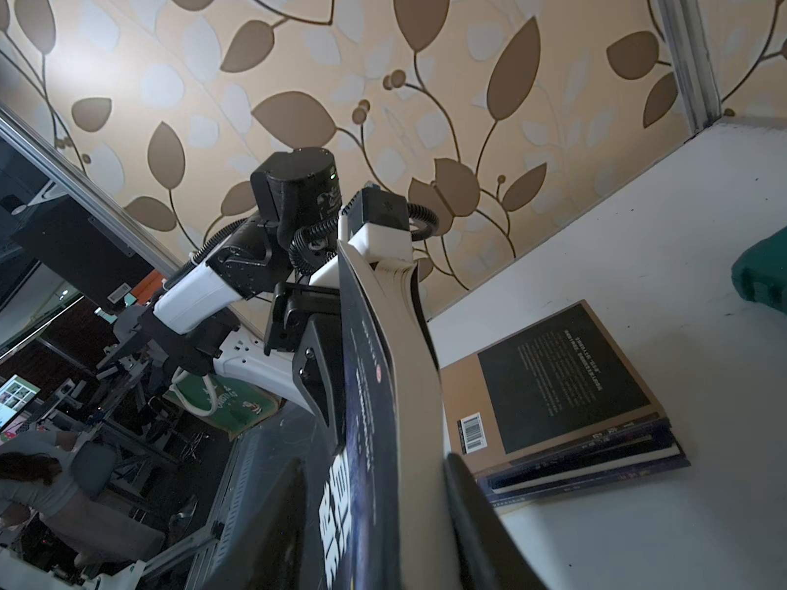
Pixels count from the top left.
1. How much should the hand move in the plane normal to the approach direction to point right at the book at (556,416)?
Right: 7.7 inches; down: 6.9 inches.
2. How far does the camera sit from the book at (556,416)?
Roughly 13.4 inches.
